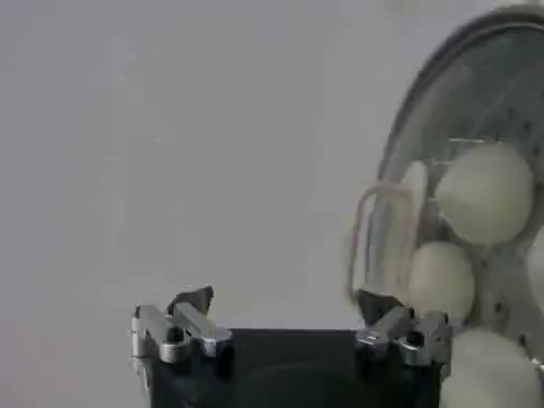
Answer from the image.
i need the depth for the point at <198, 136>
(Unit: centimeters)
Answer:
57.8 centimeters.
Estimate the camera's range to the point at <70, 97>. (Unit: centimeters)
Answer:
57.9 centimeters.
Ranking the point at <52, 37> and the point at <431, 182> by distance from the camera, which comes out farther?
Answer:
The point at <52, 37>.
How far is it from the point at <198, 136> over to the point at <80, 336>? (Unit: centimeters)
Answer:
39.0 centimeters.
